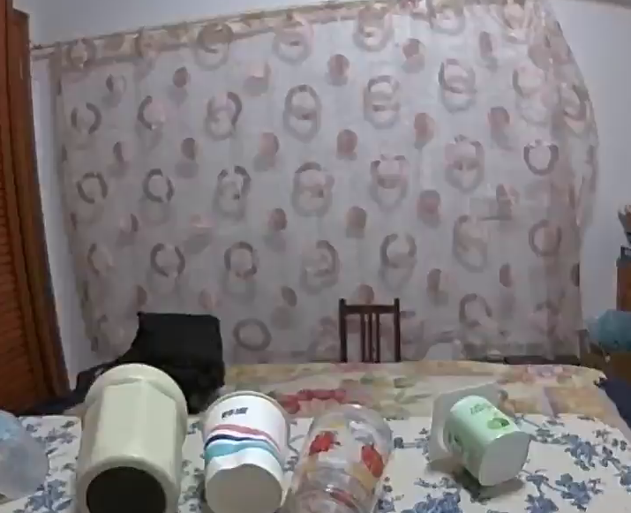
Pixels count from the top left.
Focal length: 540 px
**Question:** Which one is closer up, the surface at (339, 290) or the surface at (22, 512)?
**Answer:** The surface at (22, 512).

**Question:** How far back from the surface at (208, 334) is the surface at (114, 350) along the optical axis?
**Answer:** 87 centimetres.

**Question:** Report the point-to-point distance between the surface at (365, 10) and the surface at (376, 32).
**Answer:** 11 centimetres.

